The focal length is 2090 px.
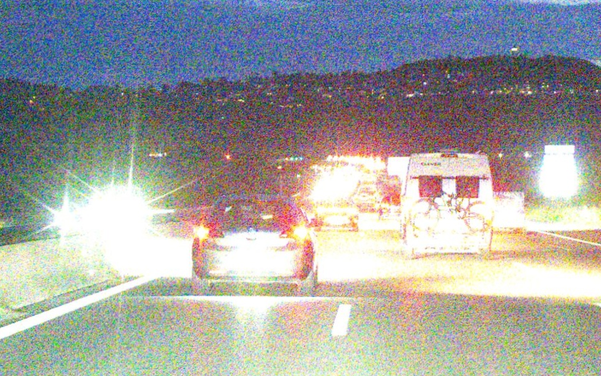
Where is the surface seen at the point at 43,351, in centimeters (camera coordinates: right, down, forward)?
(-239, 151, 1944)

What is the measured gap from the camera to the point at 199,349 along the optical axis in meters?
19.6

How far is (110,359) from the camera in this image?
61.1 ft

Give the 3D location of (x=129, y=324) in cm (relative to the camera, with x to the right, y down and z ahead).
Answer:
(-192, 152, 2352)

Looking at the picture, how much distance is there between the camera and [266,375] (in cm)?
1724

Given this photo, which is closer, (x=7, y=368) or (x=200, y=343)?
(x=7, y=368)

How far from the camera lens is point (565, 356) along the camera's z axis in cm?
1926

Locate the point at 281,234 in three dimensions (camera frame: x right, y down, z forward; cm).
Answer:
(-25, 64, 2879)

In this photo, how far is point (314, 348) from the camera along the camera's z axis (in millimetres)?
19840

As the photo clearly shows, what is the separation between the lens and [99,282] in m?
32.4

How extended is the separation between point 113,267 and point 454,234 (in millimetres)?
12594

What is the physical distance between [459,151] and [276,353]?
2682 cm

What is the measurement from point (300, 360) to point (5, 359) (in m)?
2.61

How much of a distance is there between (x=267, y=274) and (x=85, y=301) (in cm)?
269

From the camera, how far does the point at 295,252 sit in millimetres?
28651

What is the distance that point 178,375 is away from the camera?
17241mm

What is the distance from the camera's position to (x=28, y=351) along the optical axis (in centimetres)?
1944

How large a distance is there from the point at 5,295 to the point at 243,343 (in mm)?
5455

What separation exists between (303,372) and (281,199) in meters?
12.0
